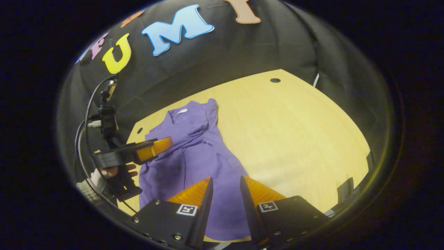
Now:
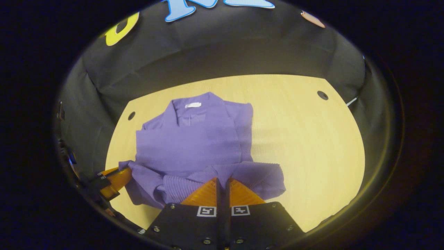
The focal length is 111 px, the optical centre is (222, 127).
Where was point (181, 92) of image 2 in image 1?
[175, 106]
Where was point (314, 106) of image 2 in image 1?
[268, 90]
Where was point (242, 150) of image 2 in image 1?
[210, 123]
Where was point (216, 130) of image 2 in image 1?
[196, 118]
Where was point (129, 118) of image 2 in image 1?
[138, 133]
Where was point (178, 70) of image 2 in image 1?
[170, 92]
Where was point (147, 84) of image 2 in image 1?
[149, 105]
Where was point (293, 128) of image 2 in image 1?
[247, 105]
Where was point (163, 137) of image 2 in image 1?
[164, 132]
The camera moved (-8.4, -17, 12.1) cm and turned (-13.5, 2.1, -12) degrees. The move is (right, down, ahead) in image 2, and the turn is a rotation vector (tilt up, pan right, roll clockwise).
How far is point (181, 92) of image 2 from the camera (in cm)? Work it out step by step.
Match in image 1: (175, 106)
Lens distortion: too large to triangulate
Depth by eye: about 43.7 cm
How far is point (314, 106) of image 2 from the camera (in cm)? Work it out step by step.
Match in image 1: (268, 90)
Lens distortion: too large to triangulate
Depth by eye: about 28.1 cm
